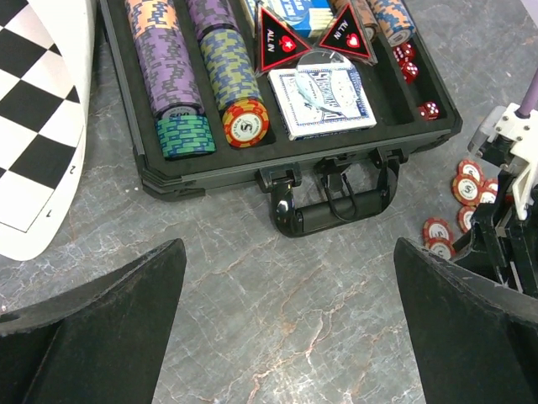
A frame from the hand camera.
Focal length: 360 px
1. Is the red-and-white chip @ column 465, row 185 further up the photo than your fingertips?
Yes.
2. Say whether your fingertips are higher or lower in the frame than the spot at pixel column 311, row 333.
The fingertips are higher in the frame.
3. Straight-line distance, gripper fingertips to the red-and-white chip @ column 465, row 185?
Distance is 35 centimeters.
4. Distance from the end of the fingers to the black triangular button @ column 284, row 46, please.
24 centimeters from the fingertips.
